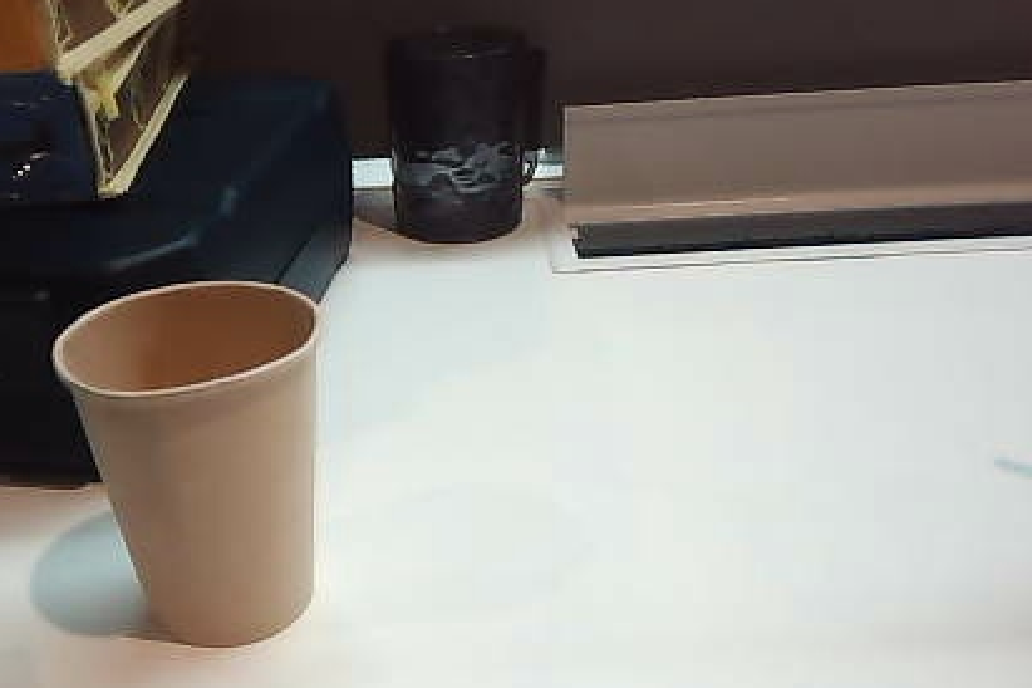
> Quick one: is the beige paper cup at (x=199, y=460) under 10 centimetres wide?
yep
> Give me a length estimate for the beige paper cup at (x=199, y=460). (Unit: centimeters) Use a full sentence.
Tip to tip, the beige paper cup at (x=199, y=460) measures about 10.9 centimetres.
